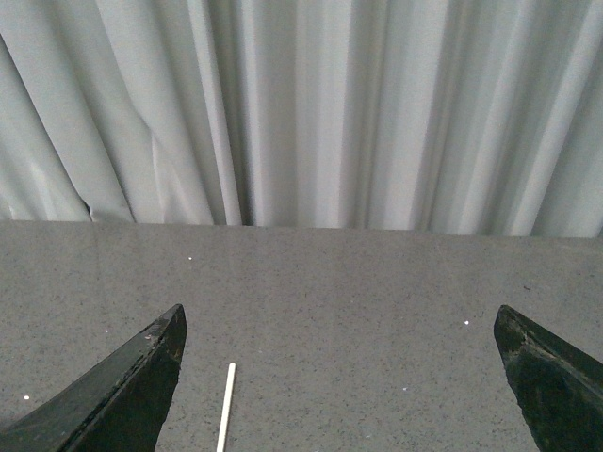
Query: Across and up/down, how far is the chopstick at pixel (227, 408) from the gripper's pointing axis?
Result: 9 cm left / 28 cm down.
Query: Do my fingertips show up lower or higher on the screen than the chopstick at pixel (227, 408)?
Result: Higher.
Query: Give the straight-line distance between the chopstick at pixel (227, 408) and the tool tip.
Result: ~34 cm.
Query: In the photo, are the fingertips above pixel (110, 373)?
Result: Yes.
